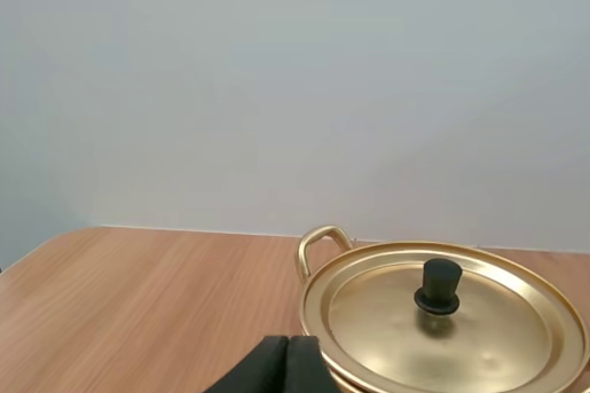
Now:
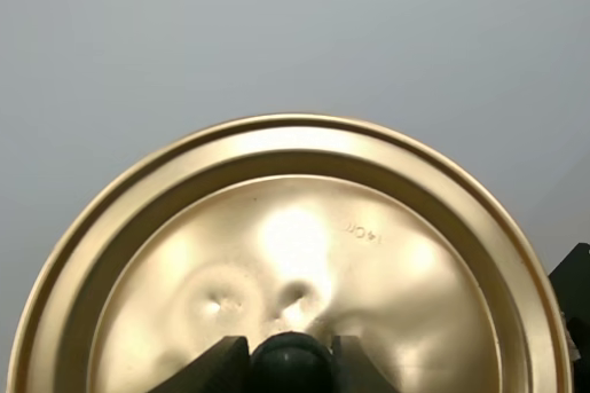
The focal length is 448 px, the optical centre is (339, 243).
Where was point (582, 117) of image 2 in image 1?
out of view
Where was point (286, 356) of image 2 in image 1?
moved
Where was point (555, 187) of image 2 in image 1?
out of view
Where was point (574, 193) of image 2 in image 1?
out of view
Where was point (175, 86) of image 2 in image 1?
out of view
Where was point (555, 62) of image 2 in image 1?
out of view
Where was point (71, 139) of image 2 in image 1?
out of view
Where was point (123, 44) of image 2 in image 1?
out of view
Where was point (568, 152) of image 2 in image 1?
out of view
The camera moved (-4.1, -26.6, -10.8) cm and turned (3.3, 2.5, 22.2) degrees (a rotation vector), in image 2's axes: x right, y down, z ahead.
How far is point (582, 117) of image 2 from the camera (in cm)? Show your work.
Same point in image 1: out of view, so can't triangulate
Depth ≈ 45.6 cm
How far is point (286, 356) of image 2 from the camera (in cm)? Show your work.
Same point in image 1: it moved, so can't triangulate
Depth ≈ 12.0 cm
